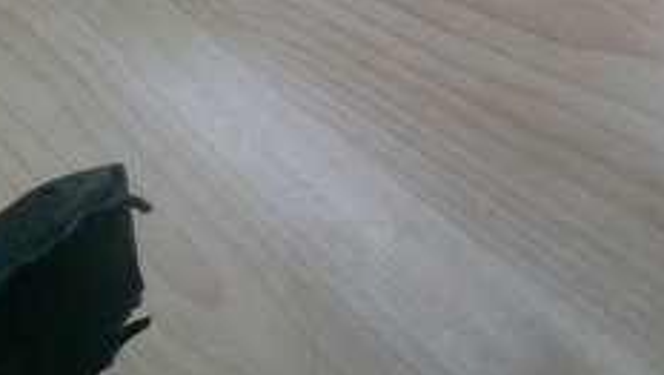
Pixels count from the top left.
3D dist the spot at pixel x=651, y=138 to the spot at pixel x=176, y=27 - 5.1 inches
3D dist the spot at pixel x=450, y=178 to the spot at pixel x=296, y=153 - 1.5 inches
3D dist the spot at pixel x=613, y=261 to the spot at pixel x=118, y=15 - 5.6 inches
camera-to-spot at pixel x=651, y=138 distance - 6.0 inches
